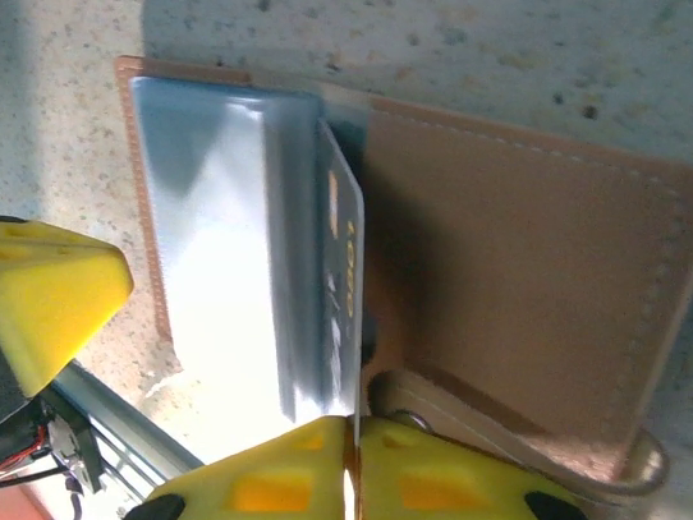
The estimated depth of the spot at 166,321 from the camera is 0.207 m.
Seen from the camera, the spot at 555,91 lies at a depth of 0.082 m.
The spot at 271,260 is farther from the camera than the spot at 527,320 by 0.025 m.
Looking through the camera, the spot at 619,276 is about 0.081 m away.
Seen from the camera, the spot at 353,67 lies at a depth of 0.105 m.
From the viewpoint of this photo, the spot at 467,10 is 0.086 m away.
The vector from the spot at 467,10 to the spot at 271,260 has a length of 0.066 m.
